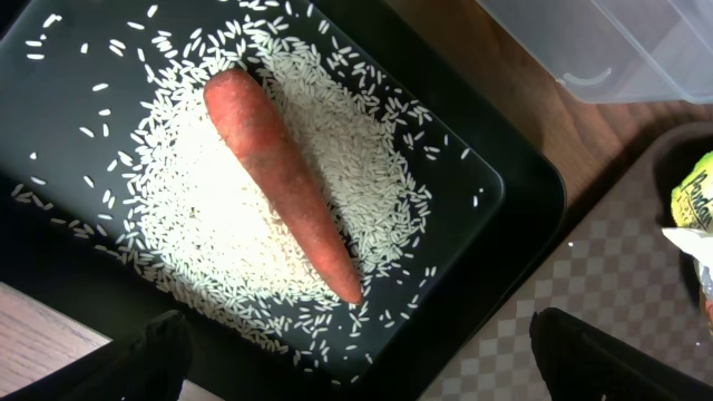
Operator: Which appears later when sweeping across the photo from left to right, the yellow-green wrapper or the carrot?
Robot: the yellow-green wrapper
Operator: If a pointer landed on the yellow-green wrapper when it was meant for the carrot, which direction would correct it, left or right?
Robot: left
Operator: If the black tray seen at (107, 299) were shoved to the left across the picture, would it head toward the edge or the middle?
Robot: the edge
